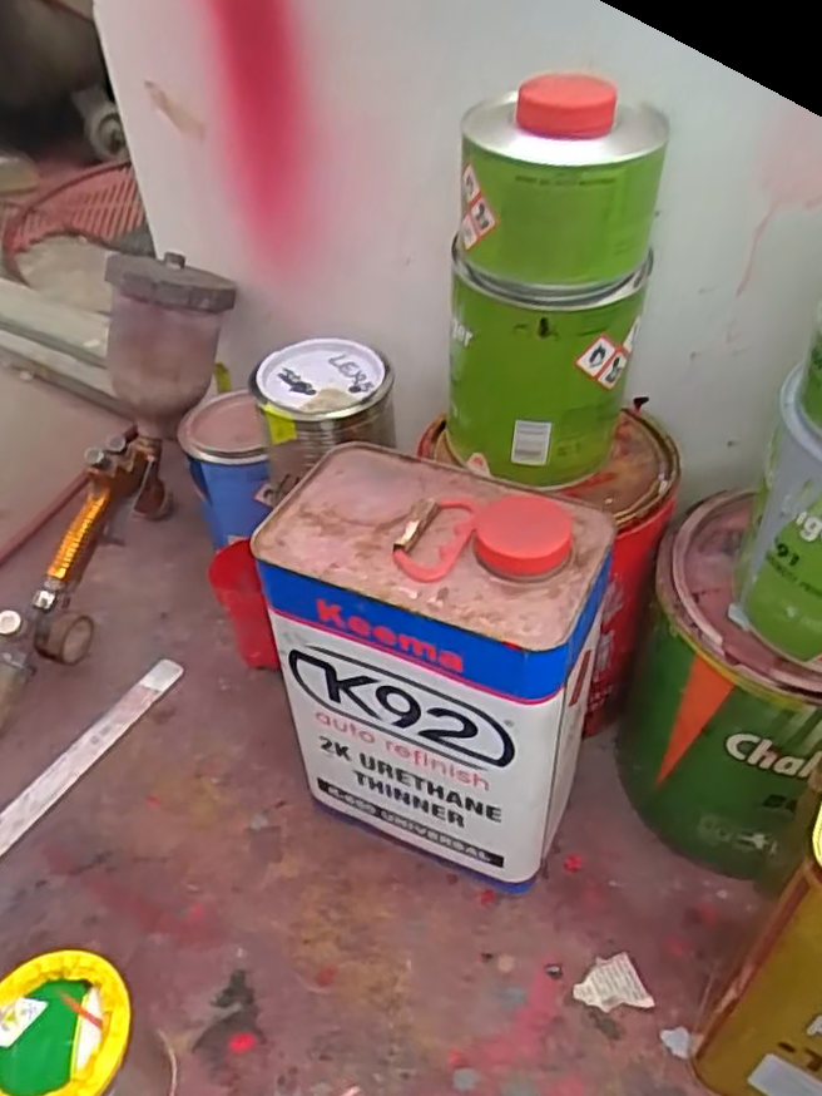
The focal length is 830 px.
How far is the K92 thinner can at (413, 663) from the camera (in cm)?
49.9
